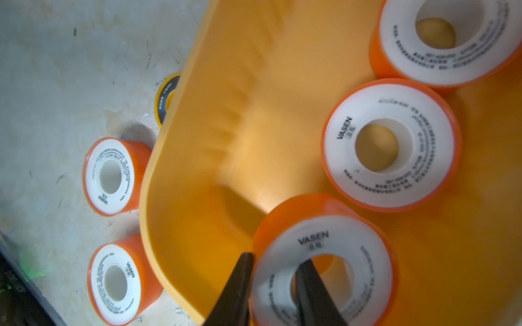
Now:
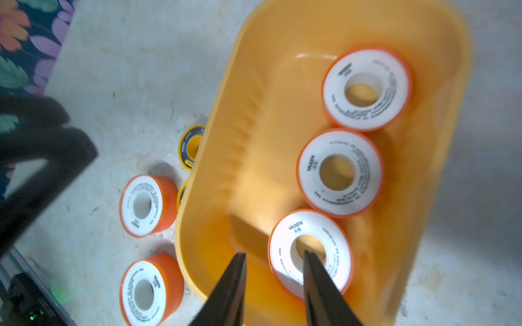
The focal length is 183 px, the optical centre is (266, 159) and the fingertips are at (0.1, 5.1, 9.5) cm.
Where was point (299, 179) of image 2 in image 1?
[324, 149]
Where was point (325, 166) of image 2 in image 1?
[364, 134]
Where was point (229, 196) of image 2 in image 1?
[223, 160]
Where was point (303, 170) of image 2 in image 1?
[331, 136]
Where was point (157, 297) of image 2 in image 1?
[131, 288]
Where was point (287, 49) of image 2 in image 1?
out of view
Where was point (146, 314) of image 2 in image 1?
[119, 306]
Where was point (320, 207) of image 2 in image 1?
[349, 193]
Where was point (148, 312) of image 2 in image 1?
[121, 303]
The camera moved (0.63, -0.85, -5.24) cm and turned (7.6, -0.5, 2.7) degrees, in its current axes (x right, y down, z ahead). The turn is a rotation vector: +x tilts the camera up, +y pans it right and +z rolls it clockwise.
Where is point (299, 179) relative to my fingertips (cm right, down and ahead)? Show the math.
Same point in image 1: (324, 149)
Lens distortion: small
With the camera's turn undone = (324, 149) rotated by (-7.6, 0.5, -2.7) degrees = (326, 171)
Parallax in x = 326 - 299 = 27 px
Pixels from centre = 326 - 266 = 60 px
Depth = (focal length * move right - pixels from centre * move ahead) / parallax = (183 * 0.63 - 60 * (-5.24)) / 27 = (115.29 - (-314.4)) / 27 = 429.69 / 27 = 15.9 cm
Right of the camera = (x - centre x) * depth / focal length = (299 - 266) * 15.9 / 183 = 2.9 cm
Down from the camera = (y - centre y) * depth / focal length = (179 - 159) * 15.9 / 183 = 1.7 cm
From the fingertips = (right, down, depth) - fingertips = (2.9, 1.7, 15.9) - (0.1, 5.1, 9.5) = (2.8, -3.4, 6.4) cm
If I closed now, would that point be between the fingertips? no
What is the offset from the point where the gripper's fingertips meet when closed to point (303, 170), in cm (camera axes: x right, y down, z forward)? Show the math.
Same point in image 1: (331, 136)
Lens distortion: small
With the camera's turn undone = (331, 136) rotated by (-7.6, 0.5, -2.7) degrees = (332, 157)
Parallax in x = 332 - 303 = 29 px
Pixels from centre = 332 - 266 = 66 px
Depth = (focal length * move right - pixels from centre * move ahead) / parallax = (183 * 0.63 - 66 * (-5.24)) / 29 = (115.29 - (-345.84)) / 29 = 461.13 / 29 = 15.9 cm
Right of the camera = (x - centre x) * depth / focal length = (303 - 266) * 15.9 / 183 = 3.2 cm
Down from the camera = (y - centre y) * depth / focal length = (170 - 159) * 15.9 / 183 = 1.0 cm
From the fingertips = (right, down, depth) - fingertips = (3.2, 1.0, 15.9) - (0.1, 5.1, 9.5) = (3.1, -4.1, 6.4) cm
If I closed now, would that point be between the fingertips? no
